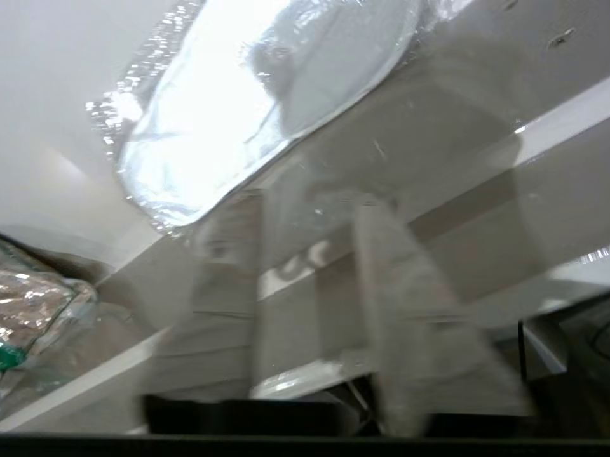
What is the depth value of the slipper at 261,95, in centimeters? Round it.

27 cm

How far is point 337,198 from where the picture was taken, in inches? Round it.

12 in

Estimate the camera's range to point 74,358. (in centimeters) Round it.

45 cm

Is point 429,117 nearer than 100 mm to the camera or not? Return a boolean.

False

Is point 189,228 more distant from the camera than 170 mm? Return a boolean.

True

